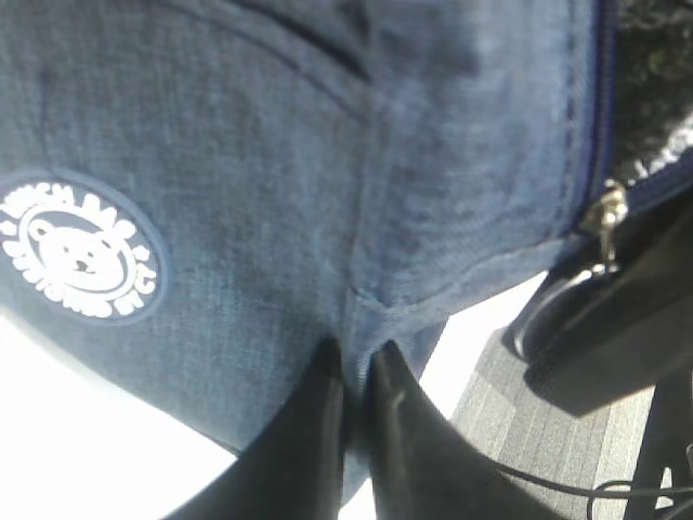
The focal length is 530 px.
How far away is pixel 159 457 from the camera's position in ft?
0.642

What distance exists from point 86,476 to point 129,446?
0.016 m

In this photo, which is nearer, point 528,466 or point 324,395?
point 324,395

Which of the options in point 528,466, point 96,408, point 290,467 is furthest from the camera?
point 528,466

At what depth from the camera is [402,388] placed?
9.7 centimetres

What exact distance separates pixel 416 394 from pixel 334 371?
18 mm

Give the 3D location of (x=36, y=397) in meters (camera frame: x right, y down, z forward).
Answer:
(-0.107, 0.053, 0.186)

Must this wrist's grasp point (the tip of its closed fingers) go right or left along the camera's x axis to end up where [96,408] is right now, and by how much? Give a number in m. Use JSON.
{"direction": "left", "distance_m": 0.092}

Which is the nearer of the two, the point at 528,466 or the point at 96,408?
the point at 96,408

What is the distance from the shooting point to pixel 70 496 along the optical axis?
178mm

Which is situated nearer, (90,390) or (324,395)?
(324,395)

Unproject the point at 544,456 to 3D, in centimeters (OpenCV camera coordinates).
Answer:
(44.8, 48.5, 121.8)

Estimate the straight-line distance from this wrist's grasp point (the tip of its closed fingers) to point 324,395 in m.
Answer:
0.028

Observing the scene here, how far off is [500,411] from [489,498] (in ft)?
4.113

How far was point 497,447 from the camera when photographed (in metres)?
1.172

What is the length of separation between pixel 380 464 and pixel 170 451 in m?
0.136

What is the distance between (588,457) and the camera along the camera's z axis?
127.6cm

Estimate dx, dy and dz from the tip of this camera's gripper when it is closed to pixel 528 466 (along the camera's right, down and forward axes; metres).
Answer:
(0.400, 0.458, 1.066)

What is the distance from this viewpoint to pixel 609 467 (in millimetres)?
1296

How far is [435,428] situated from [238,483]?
3.2 cm

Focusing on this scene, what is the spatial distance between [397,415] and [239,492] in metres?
0.030

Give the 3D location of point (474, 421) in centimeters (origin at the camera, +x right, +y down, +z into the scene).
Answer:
(28.2, 39.3, 117.4)

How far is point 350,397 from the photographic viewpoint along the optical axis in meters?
0.109

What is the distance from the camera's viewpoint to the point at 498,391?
124.1 cm

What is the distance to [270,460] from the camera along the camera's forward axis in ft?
0.245

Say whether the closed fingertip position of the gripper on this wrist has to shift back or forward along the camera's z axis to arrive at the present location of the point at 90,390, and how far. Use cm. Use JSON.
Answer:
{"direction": "forward", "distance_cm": 7.4}

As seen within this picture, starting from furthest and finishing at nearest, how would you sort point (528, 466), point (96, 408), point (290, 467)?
point (528, 466) → point (96, 408) → point (290, 467)
